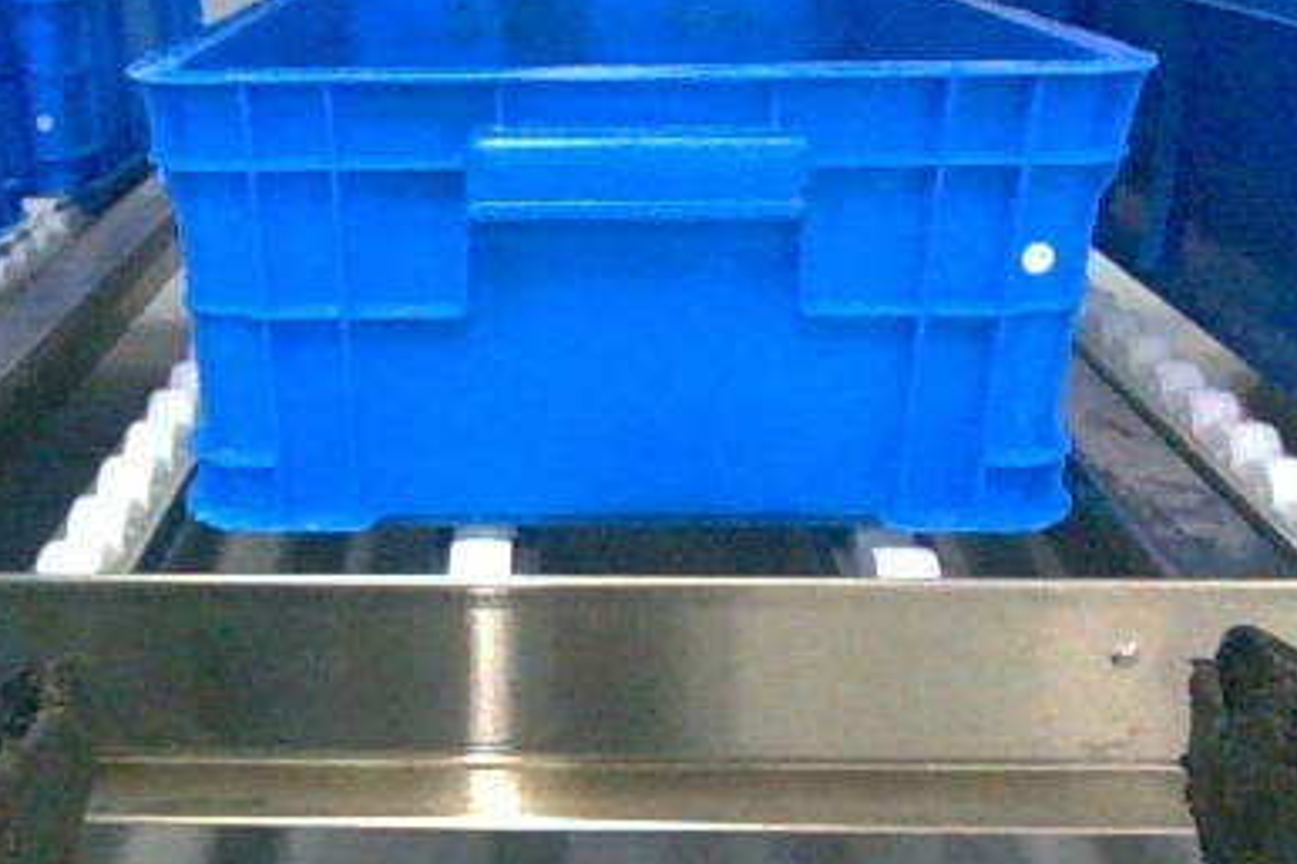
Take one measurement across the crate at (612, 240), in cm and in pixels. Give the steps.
True span ≈ 28.9 cm
Endpoints: (186, 240), (1086, 240)
Span in the image = 1086 - 186 = 900 px
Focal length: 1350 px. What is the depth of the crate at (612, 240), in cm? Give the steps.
Distance = focal length · true span / span in the image = 1350 · 28.9 / 900 = 43.4 cm
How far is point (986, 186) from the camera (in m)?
0.419
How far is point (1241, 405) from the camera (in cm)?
61.7
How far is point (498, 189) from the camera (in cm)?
40.8
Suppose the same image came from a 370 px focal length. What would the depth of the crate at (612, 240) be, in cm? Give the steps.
Distance = focal length · true span / span in the image = 370 · 28.9 / 900 = 11.9 cm
